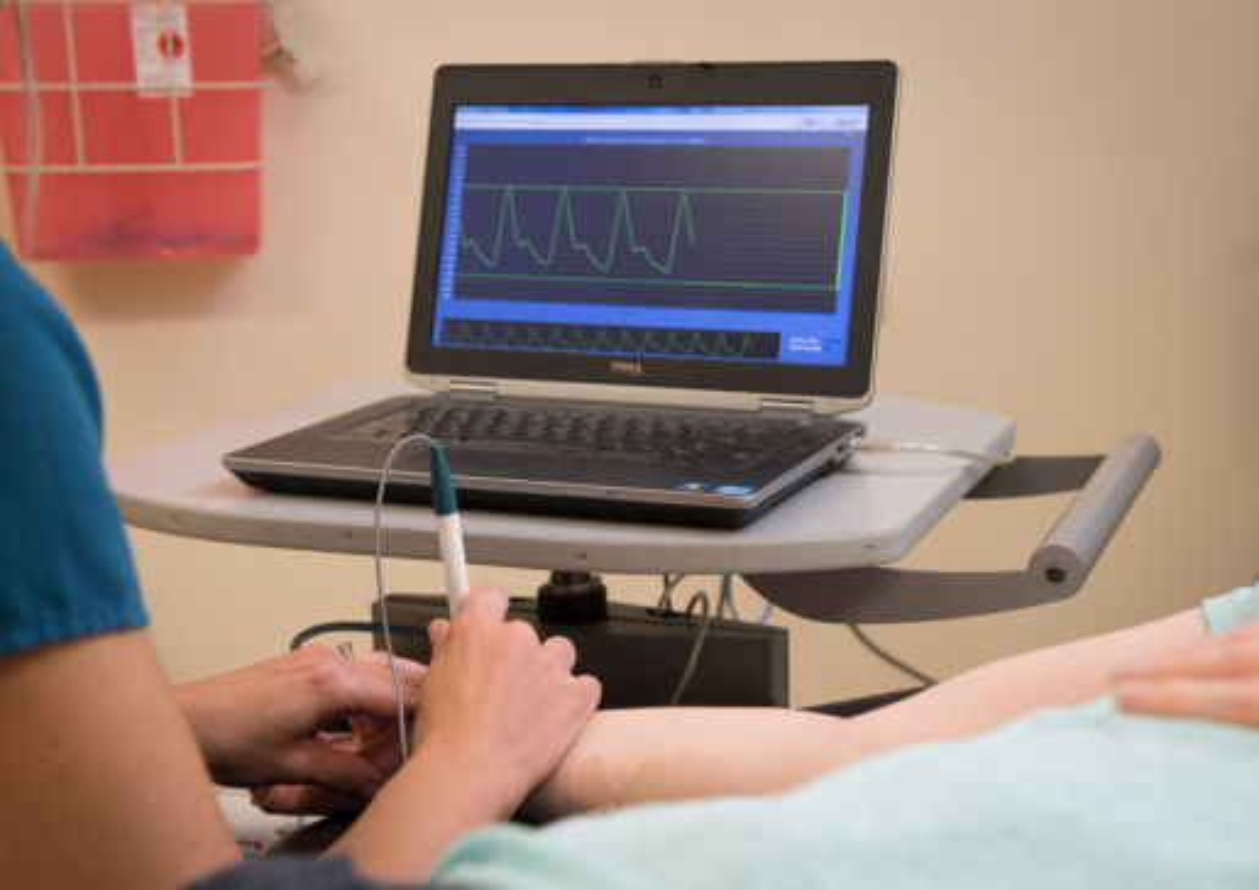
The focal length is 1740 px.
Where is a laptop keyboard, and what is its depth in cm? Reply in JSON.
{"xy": [587, 433], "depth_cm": 99.7}
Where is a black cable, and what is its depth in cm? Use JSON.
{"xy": [358, 627], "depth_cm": 100.5}
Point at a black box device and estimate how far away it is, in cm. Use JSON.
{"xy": [636, 654], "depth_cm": 106.0}
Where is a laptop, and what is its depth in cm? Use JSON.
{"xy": [629, 292], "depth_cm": 112.4}
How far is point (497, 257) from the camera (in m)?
1.15
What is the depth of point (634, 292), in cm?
112.2
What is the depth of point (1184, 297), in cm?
146.2
